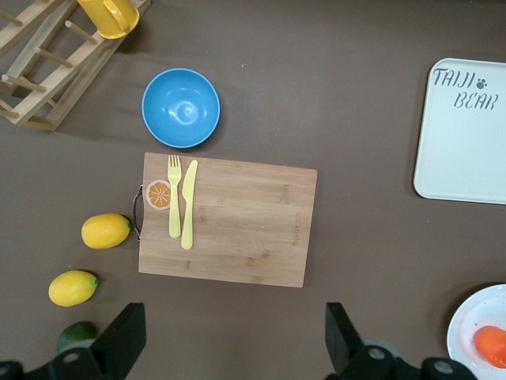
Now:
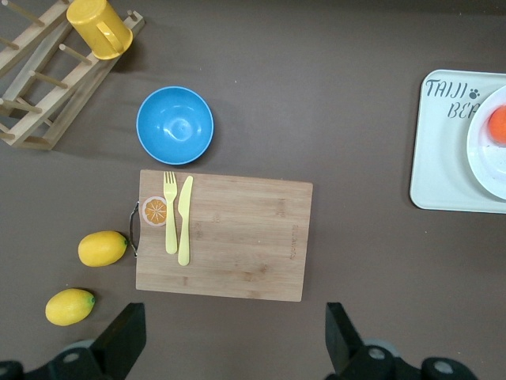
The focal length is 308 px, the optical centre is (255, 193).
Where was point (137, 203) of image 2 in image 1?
[141, 186]
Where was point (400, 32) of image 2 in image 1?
[410, 18]
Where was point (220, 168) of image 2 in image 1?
[225, 153]
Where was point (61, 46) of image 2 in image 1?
[67, 22]
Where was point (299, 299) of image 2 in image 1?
[300, 285]
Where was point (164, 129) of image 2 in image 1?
[170, 112]
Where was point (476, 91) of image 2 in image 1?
[483, 81]
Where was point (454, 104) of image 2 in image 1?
[461, 93]
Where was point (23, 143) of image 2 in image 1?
[26, 123]
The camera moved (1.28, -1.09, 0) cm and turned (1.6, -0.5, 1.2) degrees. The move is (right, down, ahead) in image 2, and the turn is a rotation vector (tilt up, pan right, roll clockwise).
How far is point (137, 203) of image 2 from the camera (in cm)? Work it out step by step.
Same point in image 1: (141, 186)
Lens distortion: small
Corrected for the turn = (141, 186) rotated by (-1.6, 0.5, -1.2) degrees = (144, 197)
Parallax in x = 144 − 137 = 7 px, too small to triangulate
Depth ≈ 59.8 cm
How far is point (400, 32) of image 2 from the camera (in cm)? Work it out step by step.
Same point in image 1: (410, 18)
Lens distortion: small
Corrected for the turn = (410, 18) rotated by (-1.6, 0.5, -1.2) degrees = (407, 25)
Parallax in x = 407 − 400 = 7 px, too small to triangulate
Depth ≈ 57.9 cm
